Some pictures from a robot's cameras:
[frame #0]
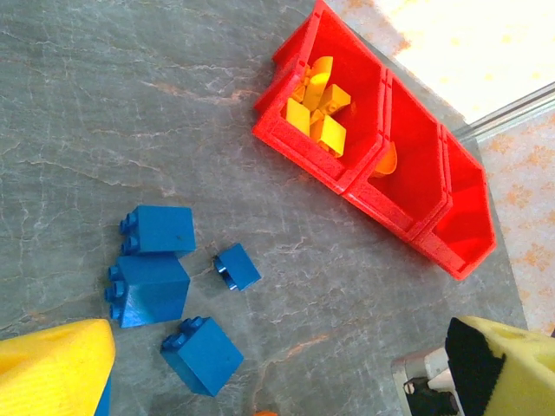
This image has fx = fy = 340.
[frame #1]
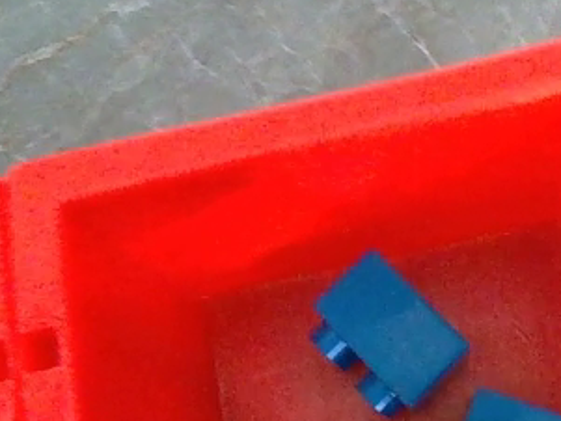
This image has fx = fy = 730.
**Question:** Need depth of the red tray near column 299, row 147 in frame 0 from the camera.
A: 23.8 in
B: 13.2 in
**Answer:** B

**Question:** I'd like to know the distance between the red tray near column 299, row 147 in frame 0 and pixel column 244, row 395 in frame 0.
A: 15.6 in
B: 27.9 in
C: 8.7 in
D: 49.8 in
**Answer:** C

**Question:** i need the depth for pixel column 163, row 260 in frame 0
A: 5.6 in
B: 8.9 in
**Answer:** B

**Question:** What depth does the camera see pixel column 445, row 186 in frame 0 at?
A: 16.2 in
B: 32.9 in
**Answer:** A

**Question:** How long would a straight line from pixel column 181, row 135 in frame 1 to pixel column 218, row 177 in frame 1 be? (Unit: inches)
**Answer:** 0.4 in

